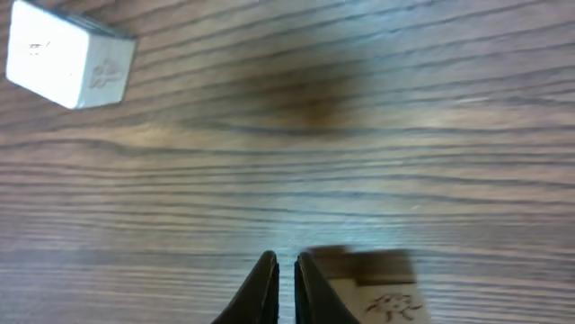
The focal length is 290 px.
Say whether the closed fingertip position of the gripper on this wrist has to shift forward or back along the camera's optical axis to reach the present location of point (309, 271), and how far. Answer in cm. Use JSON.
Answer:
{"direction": "back", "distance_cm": 1.8}

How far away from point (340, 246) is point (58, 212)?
0.531 ft

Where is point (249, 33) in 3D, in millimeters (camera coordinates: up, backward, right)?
(54, -125, -15)

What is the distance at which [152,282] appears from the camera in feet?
0.568

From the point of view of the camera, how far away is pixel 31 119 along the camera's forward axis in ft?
0.499

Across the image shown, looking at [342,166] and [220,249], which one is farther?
[220,249]

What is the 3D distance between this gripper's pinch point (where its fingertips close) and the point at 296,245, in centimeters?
5.8

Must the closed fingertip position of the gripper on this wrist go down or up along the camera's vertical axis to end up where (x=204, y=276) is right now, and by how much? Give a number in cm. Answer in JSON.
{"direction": "down", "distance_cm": 3.1}

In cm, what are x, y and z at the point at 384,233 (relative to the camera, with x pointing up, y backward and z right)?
(-3.6, -14.2, 4.9)

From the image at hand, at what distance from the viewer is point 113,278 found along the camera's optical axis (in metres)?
0.176

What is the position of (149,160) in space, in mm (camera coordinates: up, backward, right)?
(0, -149, -69)

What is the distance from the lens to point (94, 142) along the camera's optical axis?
0.495ft

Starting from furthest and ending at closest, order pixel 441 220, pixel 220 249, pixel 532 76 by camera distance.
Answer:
1. pixel 220 249
2. pixel 441 220
3. pixel 532 76

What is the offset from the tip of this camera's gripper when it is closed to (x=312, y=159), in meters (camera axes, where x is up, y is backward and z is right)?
(0.035, -0.042, 0.013)

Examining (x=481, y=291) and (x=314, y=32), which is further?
(x=481, y=291)

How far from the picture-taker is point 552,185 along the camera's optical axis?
0.410 feet

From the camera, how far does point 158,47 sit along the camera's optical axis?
13.2cm

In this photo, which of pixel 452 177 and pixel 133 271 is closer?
pixel 452 177

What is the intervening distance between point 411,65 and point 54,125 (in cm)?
17.7

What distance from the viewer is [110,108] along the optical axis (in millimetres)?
144

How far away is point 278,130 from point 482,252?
0.113 m

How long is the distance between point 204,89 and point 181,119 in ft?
0.063

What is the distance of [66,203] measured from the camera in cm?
16.5

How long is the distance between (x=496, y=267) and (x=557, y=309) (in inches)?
1.44

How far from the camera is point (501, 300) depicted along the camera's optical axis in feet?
0.472

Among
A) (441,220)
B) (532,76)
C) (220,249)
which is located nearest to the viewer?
(532,76)
